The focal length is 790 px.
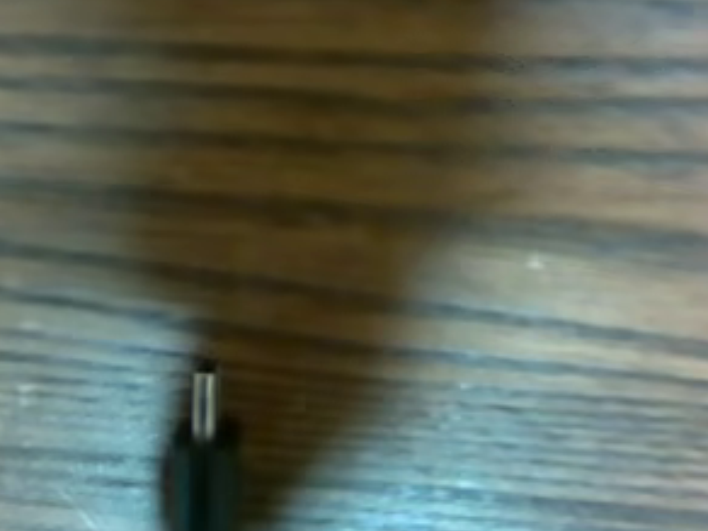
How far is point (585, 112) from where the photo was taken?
7.7 cm

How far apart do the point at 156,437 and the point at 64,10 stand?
0.05m

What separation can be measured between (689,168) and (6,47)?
6.6 cm

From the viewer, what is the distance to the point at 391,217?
81 millimetres

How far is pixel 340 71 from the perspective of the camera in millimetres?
75

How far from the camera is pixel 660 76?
0.08m

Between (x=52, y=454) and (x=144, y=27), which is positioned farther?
(x=52, y=454)

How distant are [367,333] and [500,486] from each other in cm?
2.6

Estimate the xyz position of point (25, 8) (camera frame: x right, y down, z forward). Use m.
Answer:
(-0.031, -0.024, 0.071)

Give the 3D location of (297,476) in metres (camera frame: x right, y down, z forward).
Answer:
(-0.007, 0.026, 0.095)

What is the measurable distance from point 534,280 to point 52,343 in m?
0.05

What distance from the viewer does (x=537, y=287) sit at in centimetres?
8.5

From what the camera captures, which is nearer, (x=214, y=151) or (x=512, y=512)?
(x=214, y=151)

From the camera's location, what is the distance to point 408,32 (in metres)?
0.07

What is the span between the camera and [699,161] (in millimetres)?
80

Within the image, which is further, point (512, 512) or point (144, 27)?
point (512, 512)

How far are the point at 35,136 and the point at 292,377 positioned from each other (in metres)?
0.04

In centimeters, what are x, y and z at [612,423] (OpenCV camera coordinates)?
(2.8, 1.8, 9.2)

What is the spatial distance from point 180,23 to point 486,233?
3.6 cm

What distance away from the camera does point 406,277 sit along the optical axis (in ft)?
0.28

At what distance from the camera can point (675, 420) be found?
0.09m
